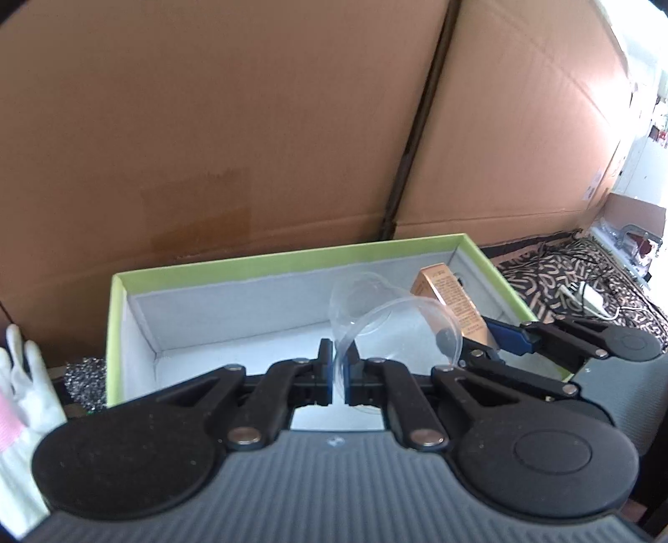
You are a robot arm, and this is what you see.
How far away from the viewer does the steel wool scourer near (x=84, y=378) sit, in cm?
I'd say 14.6 centimeters.

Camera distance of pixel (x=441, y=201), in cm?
About 28.2 centimeters.

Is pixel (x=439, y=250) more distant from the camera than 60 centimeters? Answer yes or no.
no

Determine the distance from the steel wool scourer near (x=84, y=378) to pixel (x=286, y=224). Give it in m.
They're about 0.184 meters apart.

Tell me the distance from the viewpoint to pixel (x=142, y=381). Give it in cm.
Roughly 16.9 centimeters from the viewpoint.

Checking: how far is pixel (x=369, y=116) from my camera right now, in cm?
19.4 centimeters or so.

